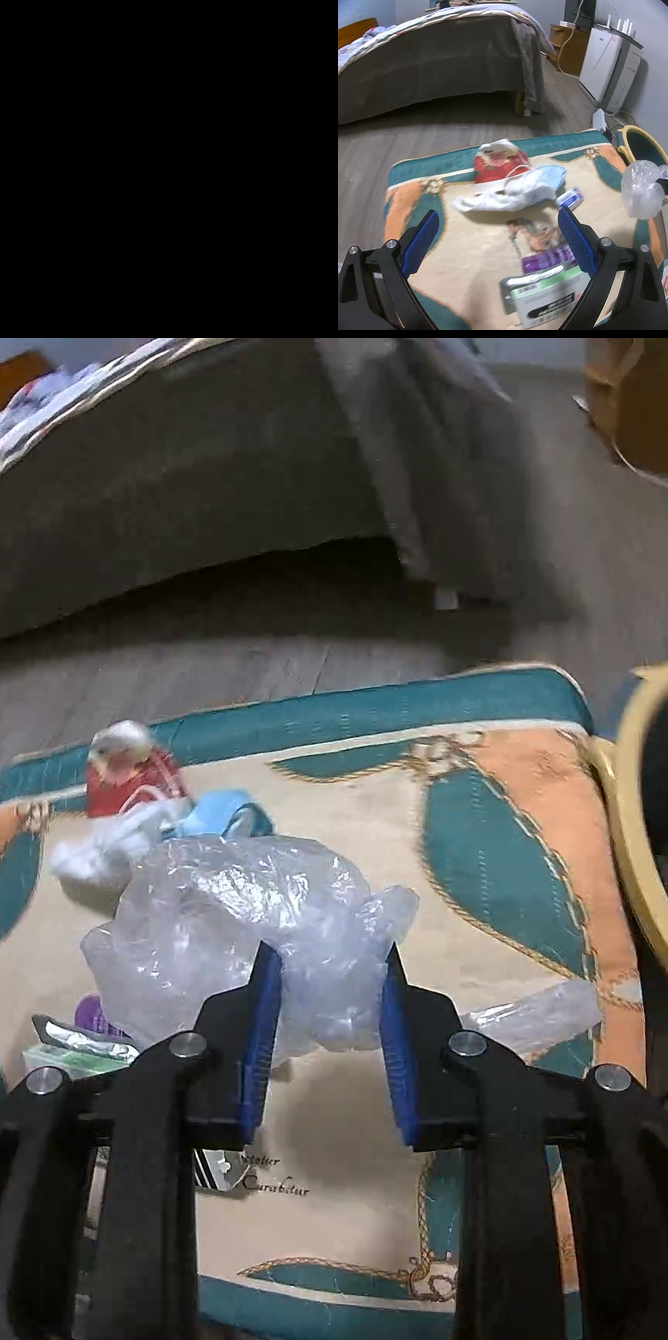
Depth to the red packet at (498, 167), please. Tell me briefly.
Approximately 244 millimetres.
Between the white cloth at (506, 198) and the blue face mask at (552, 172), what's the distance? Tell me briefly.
About 91 millimetres apart.
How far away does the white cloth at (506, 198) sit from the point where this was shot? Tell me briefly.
Close to 202 millimetres.
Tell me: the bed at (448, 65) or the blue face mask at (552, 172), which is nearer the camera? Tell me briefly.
the blue face mask
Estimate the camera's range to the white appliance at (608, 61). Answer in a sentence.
The camera is 646 millimetres from the white appliance at (608, 61).
